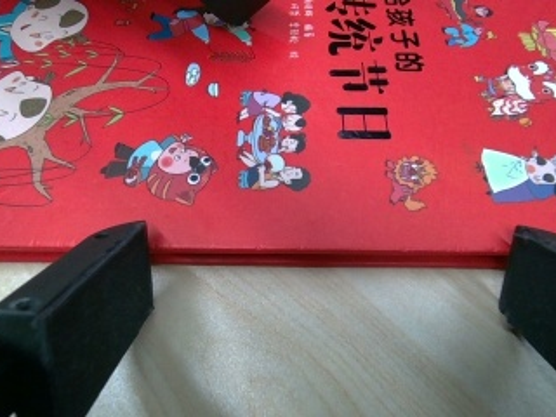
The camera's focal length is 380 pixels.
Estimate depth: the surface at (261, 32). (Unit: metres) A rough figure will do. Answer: Estimated at 0.13 meters.
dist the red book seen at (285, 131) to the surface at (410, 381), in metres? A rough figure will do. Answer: Looks like 0.07 meters.
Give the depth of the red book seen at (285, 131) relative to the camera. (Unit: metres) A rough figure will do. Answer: Looks like 0.11 meters.
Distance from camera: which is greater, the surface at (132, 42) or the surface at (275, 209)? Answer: Farther: the surface at (132, 42)
